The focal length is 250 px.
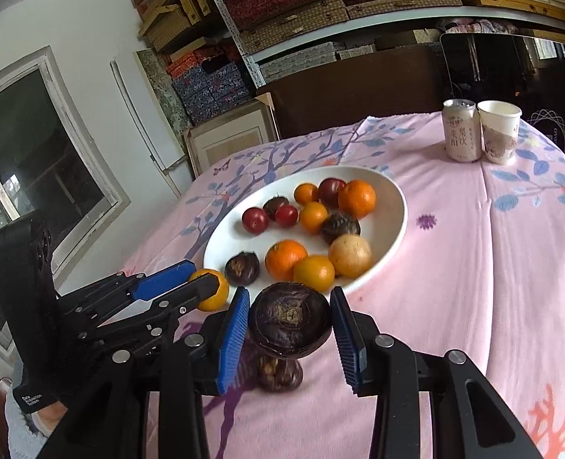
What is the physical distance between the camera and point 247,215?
13.34 inches

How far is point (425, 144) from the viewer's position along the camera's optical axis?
37.8 centimetres

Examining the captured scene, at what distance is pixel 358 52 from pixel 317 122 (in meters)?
0.407

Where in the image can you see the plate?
(391, 233)

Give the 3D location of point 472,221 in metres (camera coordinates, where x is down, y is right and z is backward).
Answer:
(-0.009, 0.212, -0.221)

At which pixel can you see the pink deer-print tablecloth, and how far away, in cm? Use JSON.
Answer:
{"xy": [493, 278], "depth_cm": 16.4}

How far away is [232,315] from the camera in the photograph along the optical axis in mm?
95

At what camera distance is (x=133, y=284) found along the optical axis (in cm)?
17.5

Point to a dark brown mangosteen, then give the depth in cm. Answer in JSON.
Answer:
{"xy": [291, 321], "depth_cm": 11.1}

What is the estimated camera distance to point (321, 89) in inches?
40.43

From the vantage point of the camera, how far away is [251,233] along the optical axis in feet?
1.129

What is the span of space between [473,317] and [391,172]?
0.260m

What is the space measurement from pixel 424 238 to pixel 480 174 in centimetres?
15.6

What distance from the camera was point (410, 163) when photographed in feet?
1.161

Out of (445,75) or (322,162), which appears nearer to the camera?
(322,162)

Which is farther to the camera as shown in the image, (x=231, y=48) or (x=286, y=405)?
(x=231, y=48)

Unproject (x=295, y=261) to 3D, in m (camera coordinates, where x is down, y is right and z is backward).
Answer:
(0.031, 0.013, -0.242)

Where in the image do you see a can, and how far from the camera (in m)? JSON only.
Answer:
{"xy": [459, 130], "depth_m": 0.275}

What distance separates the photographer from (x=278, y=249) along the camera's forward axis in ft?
0.819

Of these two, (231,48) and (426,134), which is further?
(231,48)

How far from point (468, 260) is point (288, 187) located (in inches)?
10.96
